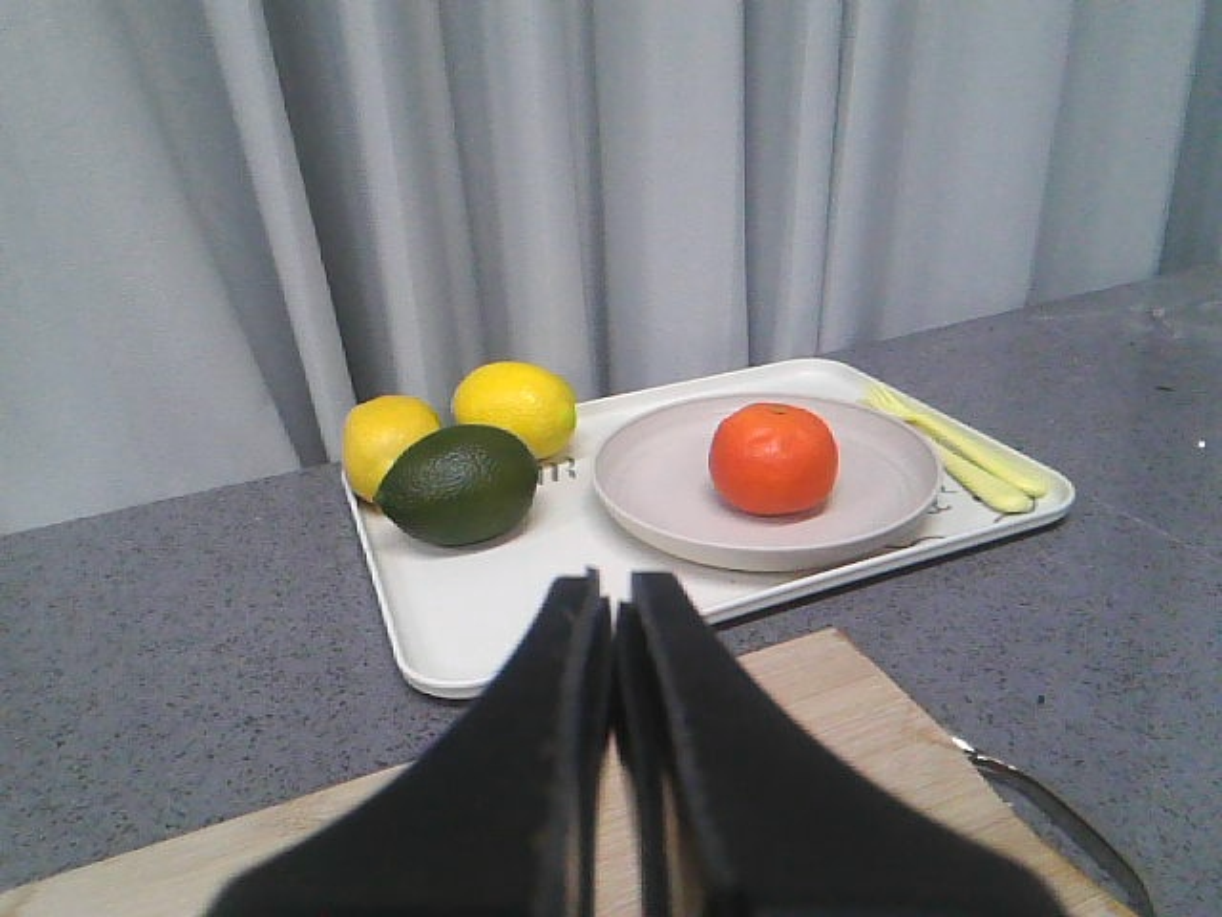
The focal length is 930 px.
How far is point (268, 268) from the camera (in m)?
0.603
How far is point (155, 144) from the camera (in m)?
0.537
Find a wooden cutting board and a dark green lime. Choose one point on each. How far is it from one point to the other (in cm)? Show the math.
Wooden cutting board: at (821, 679), depth ≈ 38.5 cm
Dark green lime: at (461, 488), depth ≈ 48.6 cm
Offset across the image ≈ 17.9 cm
Depth offset = 48.6 - 38.5 = 10.1 cm
Distance = √(offset across the image² + depth offset²) = √(17.9² + 10.1²) = 20.6 cm
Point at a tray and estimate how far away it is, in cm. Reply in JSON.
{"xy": [461, 606], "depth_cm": 46.8}
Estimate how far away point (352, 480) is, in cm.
55.1
